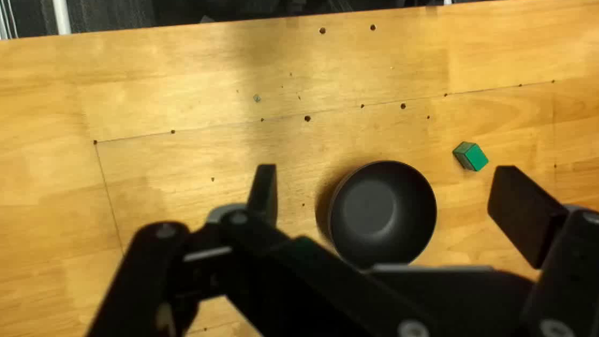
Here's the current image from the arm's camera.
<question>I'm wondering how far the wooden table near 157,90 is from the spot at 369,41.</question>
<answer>approximately 0.322 m</answer>
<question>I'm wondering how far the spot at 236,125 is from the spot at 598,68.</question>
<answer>approximately 0.640 m</answer>
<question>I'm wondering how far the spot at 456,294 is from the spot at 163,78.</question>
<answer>approximately 0.544 m</answer>
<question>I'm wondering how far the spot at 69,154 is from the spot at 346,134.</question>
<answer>approximately 0.390 m</answer>
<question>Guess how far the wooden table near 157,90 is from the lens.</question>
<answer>approximately 0.558 m</answer>
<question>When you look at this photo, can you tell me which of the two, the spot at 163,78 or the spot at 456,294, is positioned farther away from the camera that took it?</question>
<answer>the spot at 163,78</answer>
